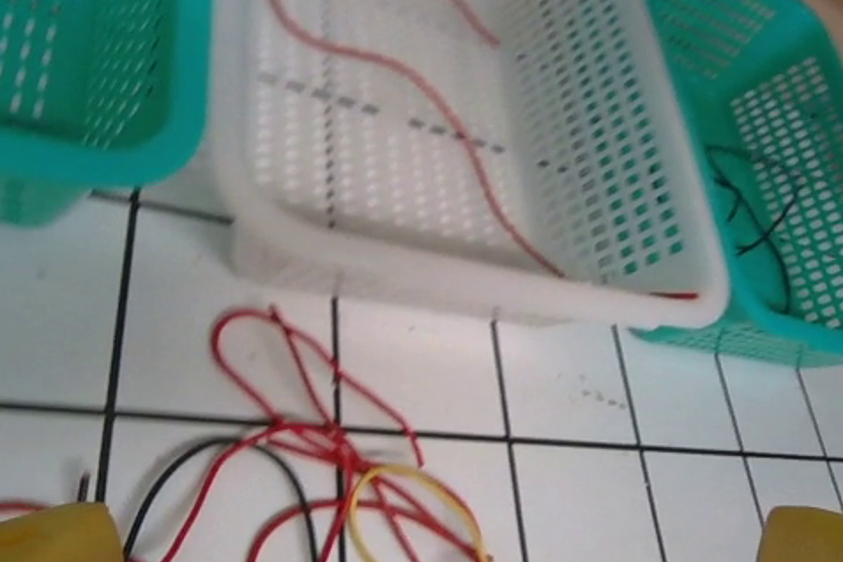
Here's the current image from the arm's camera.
Tell me: which way should the gripper move sideways to avoid the teal basket seen at (36, 43), left or right? Answer in JSON. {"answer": "right"}
To put the white basket seen at (347, 179) at the teal basket seen at (36, 43), which way in the frame must it move? Answer with up or down. Answer in JSON. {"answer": "up"}
is the white basket seen at (347, 179) on the left of the claw? Answer in JSON. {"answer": true}
